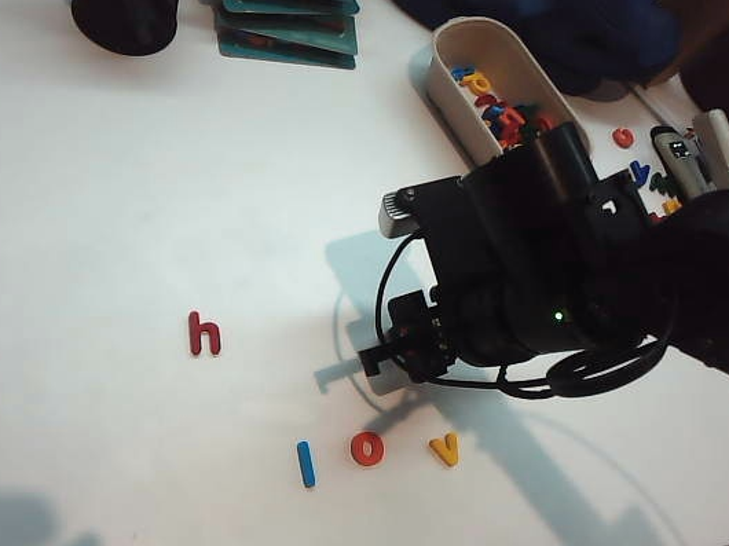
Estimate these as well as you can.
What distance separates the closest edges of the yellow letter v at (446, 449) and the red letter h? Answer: 17.4 centimeters
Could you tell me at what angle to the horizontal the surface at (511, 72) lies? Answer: 76°
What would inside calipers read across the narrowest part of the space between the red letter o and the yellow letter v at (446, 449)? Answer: 4.0 centimeters
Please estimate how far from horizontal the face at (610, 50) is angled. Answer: 77°
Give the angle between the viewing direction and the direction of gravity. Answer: 35°
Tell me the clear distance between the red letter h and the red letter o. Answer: 11.6 centimeters
